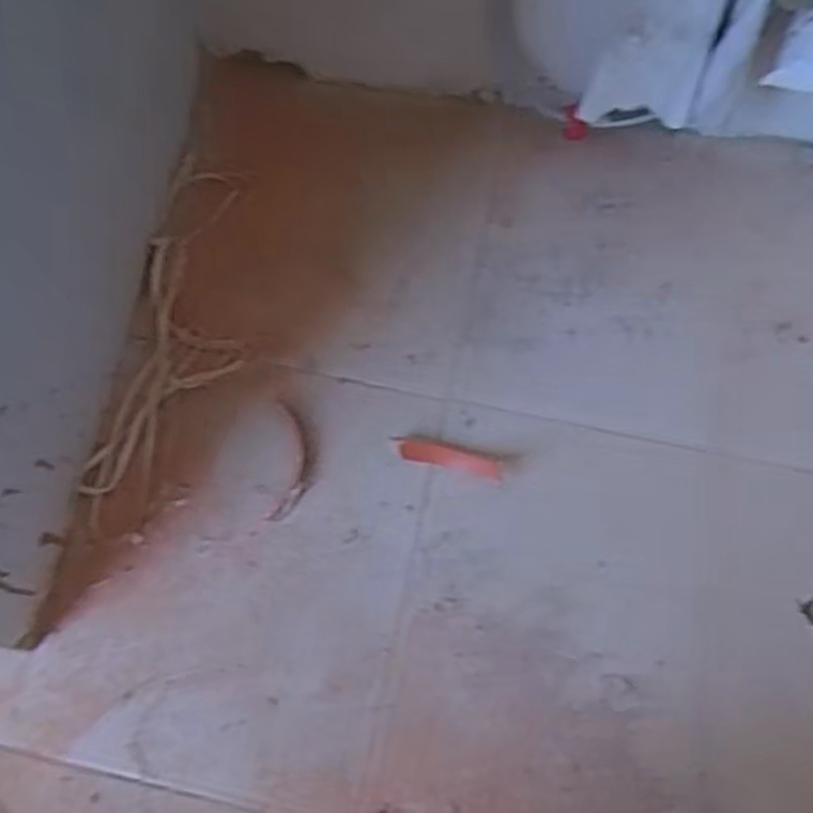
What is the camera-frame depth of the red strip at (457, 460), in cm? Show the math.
Edge pixels: (396, 444), (505, 468)
Physical size across the line of sight ≈ 8.0 cm
Apparent size = √((505 − 396)² + (468 − 444)²) = 112 px
Focal length ≈ 850 px
Depth = focal length × physical size / apparent size = 850 × 8.0 / 112 = 60.7 cm
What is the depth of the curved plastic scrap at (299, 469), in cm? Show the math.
Edge pixels: (288, 402), (278, 521)
Physical size across the line of sight ≈ 8.5 cm
Apparent size = √((288 − 278)² + (521 − 402)²) = 119 px
Depth = focal length × physical size / apparent size = 850 × 8.5 / 119 = 60.7 cm
